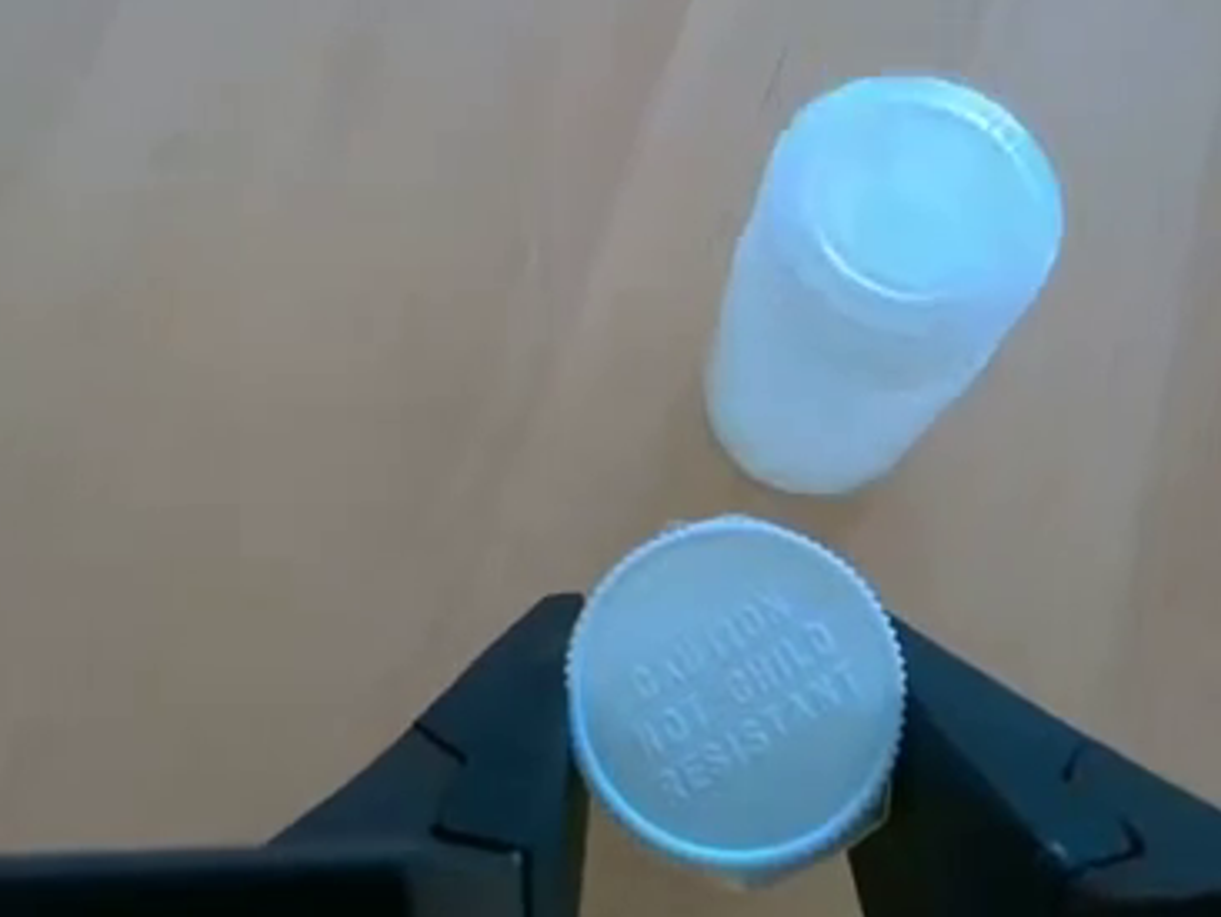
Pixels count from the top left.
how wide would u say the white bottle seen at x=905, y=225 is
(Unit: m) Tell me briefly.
The real-world width of the white bottle seen at x=905, y=225 is close to 0.030 meters.
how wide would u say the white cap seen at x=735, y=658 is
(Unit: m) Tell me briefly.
The real-world width of the white cap seen at x=735, y=658 is close to 0.026 meters.
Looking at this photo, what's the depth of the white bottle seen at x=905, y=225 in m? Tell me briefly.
In this image, the depth of the white bottle seen at x=905, y=225 is roughly 0.112 meters.
